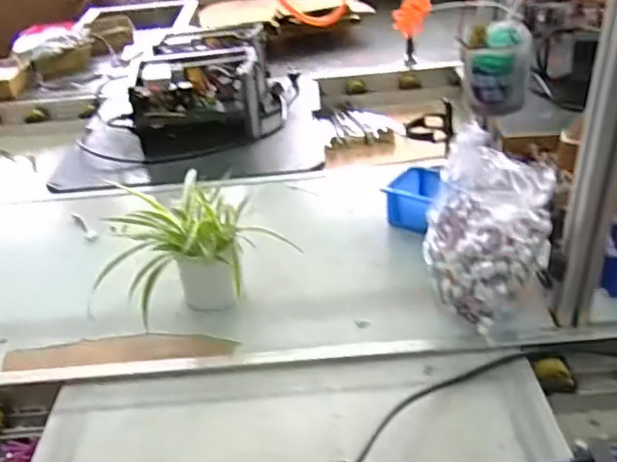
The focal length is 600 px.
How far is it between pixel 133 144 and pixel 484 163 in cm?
90.5

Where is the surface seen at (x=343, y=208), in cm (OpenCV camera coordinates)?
(6.4, -4.0, 109.2)

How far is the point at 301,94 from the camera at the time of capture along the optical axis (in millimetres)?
1591

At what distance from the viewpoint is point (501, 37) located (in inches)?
23.15

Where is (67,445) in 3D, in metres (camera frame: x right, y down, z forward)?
(-0.282, 0.252, 0.693)

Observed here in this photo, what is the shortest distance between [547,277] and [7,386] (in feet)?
2.47

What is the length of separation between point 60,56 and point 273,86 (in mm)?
830

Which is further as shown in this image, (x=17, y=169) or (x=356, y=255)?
(x=17, y=169)

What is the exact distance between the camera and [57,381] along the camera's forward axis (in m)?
0.79

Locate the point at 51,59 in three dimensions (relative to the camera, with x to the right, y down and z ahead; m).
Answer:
(-0.837, -0.559, 1.979)

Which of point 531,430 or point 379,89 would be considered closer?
point 531,430

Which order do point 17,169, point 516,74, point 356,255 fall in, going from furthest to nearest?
point 17,169 > point 356,255 > point 516,74

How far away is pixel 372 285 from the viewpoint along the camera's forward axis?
0.88m

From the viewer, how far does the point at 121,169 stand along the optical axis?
1323 mm

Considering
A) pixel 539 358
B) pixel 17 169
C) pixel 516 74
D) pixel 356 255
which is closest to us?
pixel 516 74

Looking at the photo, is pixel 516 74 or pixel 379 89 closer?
pixel 516 74

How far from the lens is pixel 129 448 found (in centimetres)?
67.5

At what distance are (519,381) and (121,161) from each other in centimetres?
99.7

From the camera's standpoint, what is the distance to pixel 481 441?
2.174ft

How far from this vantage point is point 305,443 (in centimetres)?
66.8

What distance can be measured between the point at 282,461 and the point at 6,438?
0.37m

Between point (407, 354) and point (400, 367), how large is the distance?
0.02 meters

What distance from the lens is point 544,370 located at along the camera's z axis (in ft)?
2.50
